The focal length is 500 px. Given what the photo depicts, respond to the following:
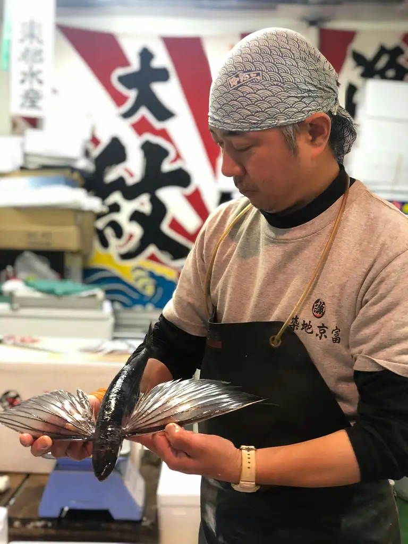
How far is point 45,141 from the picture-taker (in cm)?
322

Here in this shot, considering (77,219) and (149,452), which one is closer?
(149,452)

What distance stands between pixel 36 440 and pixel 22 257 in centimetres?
266

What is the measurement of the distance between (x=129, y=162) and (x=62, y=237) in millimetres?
810

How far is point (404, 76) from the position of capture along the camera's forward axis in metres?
3.49

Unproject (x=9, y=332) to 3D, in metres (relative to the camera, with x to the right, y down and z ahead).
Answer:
(-1.14, 0.36, 2.91)

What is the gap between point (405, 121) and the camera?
126 inches

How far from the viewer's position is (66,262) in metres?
3.39

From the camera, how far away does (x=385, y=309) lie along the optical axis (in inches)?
33.0

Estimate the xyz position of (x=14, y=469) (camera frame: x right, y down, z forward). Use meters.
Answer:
(-0.79, 0.82, 2.06)

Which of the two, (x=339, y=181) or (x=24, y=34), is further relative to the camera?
(x=24, y=34)

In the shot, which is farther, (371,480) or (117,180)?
(117,180)

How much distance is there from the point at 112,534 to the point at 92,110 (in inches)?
110

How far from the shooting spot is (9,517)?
1786 millimetres

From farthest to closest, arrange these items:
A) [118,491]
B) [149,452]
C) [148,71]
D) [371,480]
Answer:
[148,71]
[149,452]
[118,491]
[371,480]

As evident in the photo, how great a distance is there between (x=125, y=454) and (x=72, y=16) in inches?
119

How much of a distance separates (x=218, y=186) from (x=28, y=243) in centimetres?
136

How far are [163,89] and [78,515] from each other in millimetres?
2810

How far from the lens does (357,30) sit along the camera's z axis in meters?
3.46

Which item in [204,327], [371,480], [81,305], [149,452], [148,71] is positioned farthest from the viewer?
[148,71]

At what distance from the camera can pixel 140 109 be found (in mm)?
3574

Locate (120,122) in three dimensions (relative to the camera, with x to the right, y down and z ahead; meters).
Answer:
(-0.60, -1.07, 3.57)

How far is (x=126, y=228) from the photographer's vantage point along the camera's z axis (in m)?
3.62
